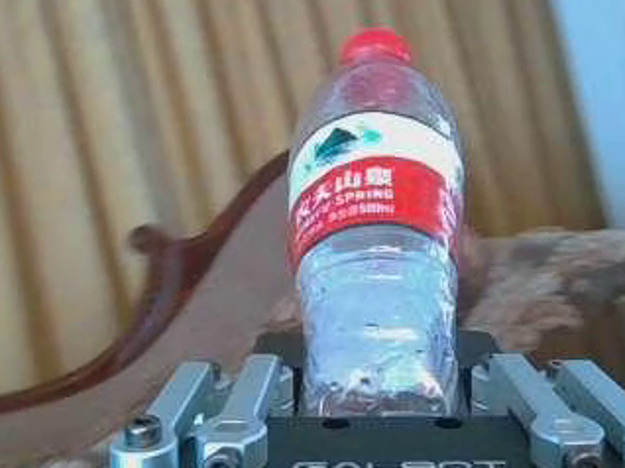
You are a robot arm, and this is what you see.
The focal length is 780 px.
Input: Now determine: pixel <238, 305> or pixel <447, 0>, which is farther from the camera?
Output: pixel <447, 0>
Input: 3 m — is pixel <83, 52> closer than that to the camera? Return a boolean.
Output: true
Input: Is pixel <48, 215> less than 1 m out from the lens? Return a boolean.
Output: false
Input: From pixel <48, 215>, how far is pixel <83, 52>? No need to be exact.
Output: approximately 0.4 m
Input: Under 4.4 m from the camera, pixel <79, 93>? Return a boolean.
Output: true
